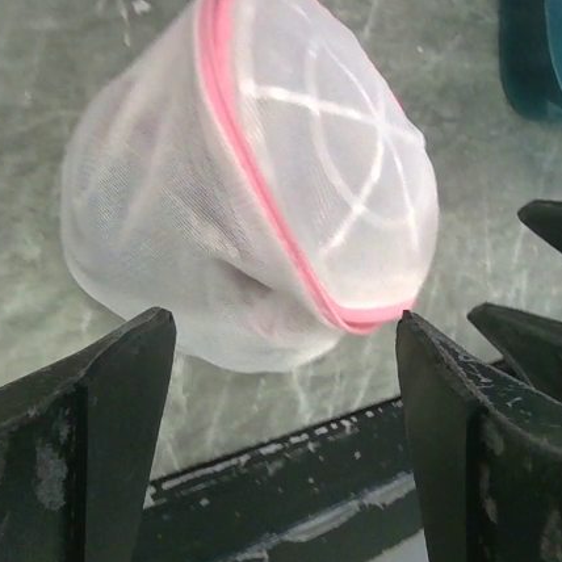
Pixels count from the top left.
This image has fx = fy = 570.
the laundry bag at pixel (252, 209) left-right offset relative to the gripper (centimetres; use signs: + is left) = 1.3
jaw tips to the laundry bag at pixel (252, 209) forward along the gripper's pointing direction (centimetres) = 5.1
